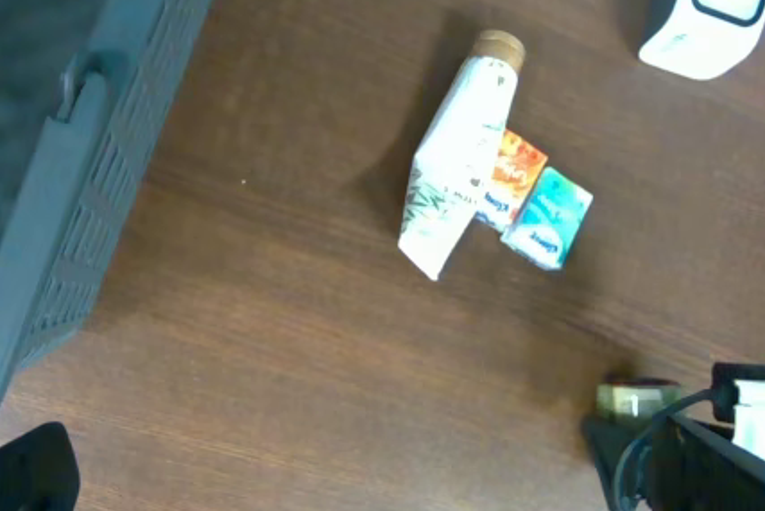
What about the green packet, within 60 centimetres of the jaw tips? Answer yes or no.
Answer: yes
